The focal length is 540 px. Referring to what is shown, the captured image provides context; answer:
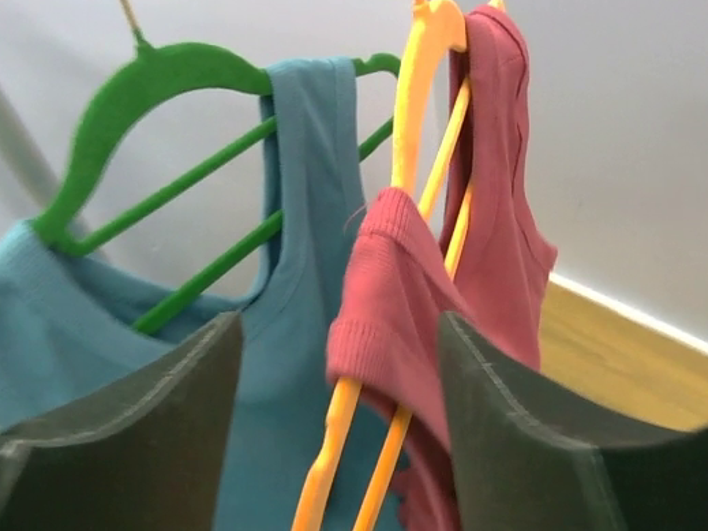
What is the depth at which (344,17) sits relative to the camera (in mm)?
563

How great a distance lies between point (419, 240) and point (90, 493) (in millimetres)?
138

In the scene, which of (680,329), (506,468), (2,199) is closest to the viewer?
(506,468)

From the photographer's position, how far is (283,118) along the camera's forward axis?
0.304m

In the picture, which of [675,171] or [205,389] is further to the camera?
[675,171]

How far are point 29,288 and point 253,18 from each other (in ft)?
1.183

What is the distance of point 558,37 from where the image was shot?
53.4 centimetres

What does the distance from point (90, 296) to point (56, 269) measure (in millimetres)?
30

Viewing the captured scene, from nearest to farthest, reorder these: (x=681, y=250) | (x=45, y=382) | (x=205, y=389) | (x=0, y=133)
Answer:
(x=205, y=389)
(x=45, y=382)
(x=0, y=133)
(x=681, y=250)

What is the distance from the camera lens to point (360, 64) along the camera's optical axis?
13.43 inches

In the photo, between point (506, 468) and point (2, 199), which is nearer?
point (506, 468)

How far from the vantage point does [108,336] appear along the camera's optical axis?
0.271 meters

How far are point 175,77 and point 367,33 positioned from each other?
1.281 ft

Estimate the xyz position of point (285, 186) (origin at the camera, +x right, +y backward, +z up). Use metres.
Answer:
(-0.041, -0.326, 0.048)

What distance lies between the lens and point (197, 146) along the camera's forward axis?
0.509m

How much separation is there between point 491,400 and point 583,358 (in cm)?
59.3

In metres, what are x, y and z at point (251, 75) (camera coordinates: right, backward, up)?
(-0.055, -0.284, 0.101)

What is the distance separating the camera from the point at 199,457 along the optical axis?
0.110m

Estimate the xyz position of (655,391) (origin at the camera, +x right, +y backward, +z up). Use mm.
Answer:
(327, -574, -136)

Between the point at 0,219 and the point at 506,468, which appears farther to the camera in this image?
the point at 0,219

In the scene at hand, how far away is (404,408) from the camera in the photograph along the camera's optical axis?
18.0 cm

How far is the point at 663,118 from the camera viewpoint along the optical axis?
50.2 centimetres

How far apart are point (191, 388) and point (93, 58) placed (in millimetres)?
405
